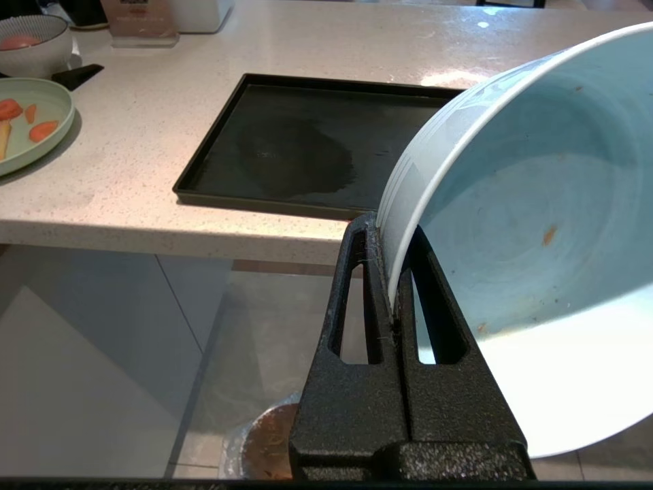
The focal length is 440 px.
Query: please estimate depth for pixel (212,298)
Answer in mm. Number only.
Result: 1192
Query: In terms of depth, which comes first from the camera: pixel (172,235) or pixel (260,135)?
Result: pixel (172,235)
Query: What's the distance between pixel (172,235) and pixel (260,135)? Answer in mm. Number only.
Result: 164
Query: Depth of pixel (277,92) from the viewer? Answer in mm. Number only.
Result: 583
